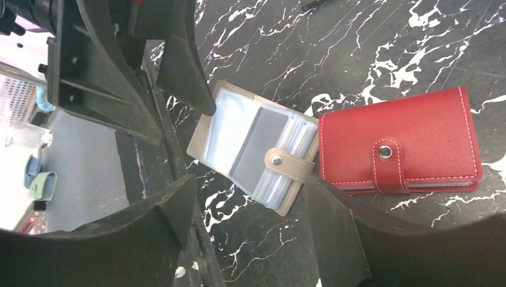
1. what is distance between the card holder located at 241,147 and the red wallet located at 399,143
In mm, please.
162 millimeters
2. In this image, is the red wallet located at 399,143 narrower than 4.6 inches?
Yes
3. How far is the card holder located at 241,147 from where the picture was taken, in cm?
29.4 centimeters
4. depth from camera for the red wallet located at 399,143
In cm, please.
18.3 centimeters
